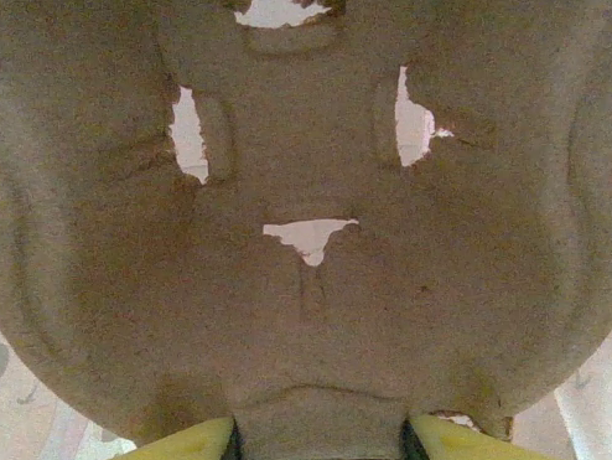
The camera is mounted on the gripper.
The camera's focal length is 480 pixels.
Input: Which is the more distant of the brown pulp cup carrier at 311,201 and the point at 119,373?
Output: the brown pulp cup carrier at 311,201
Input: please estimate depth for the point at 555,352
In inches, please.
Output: around 3.3 inches
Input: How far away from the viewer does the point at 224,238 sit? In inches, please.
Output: around 4.6 inches
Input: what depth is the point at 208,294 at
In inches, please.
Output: around 4.1 inches
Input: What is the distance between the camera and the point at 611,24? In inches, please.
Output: around 2.7 inches
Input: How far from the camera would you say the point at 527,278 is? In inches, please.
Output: around 3.5 inches
